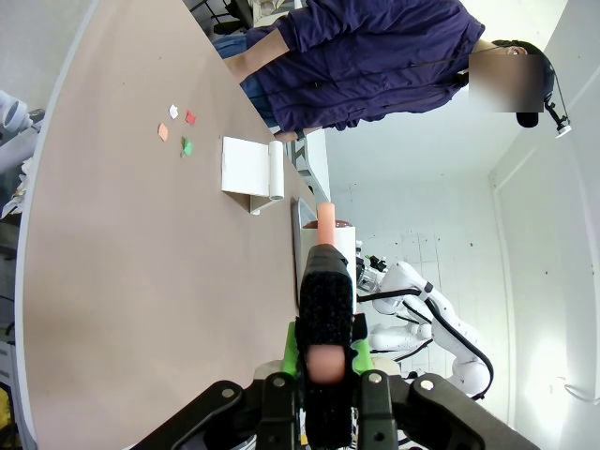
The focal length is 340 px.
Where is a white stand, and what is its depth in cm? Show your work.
Pixel: (253, 166)
Opposite edges: (222, 175), (283, 177)
Span in pixels = sqrt((283 - 222)^2 + (177 - 175)^2) = 61 px
Physical span: about 10.7 cm
Depth = focal length * physical span / span in pixels = 340 * 10.7 / 61 = 59.6 cm
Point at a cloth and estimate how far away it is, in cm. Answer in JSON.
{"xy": [347, 72], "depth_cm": 83.0}
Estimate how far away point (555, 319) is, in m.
2.350
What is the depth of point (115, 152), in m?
0.308
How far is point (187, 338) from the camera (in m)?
0.403
